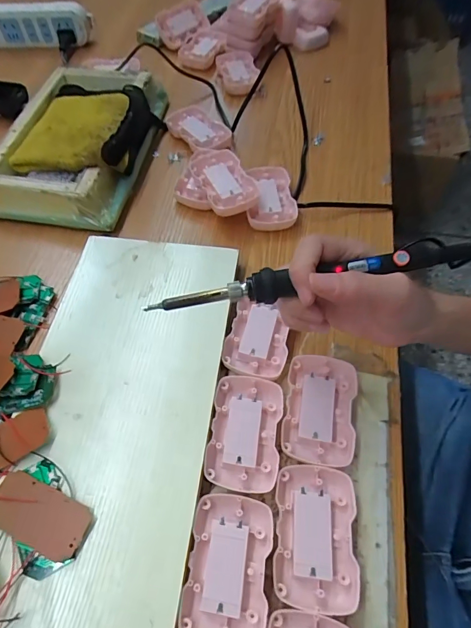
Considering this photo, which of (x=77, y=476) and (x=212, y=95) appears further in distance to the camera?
(x=212, y=95)

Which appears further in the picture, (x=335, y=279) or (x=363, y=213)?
(x=363, y=213)

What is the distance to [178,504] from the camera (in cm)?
26.2

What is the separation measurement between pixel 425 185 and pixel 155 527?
169.3 cm

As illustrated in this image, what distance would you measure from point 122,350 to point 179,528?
0.491 ft

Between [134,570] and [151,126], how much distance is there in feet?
1.647

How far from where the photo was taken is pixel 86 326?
0.336m

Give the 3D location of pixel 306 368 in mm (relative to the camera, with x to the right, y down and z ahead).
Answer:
(60, 49, 337)

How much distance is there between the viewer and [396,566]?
26.5 centimetres

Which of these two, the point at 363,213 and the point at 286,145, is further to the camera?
the point at 286,145

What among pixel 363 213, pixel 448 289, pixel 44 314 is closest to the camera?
pixel 44 314

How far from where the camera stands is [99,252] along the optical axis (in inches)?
15.19

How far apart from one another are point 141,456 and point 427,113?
170.0cm

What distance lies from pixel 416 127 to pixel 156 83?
1247 millimetres

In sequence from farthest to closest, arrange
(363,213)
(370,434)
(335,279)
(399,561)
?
(363,213) > (370,434) > (399,561) > (335,279)

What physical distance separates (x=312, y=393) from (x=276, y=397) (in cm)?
2.9

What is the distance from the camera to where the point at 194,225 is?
452mm

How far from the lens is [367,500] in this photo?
0.942 feet

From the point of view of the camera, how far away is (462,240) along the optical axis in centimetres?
152.5

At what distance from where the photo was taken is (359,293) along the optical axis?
233mm

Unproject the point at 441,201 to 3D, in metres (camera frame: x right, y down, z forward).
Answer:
(0.826, -0.448, 1.659)

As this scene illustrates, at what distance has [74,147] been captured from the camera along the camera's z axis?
427 millimetres

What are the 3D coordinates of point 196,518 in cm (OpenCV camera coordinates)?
(-2.8, 14.6, 26.0)
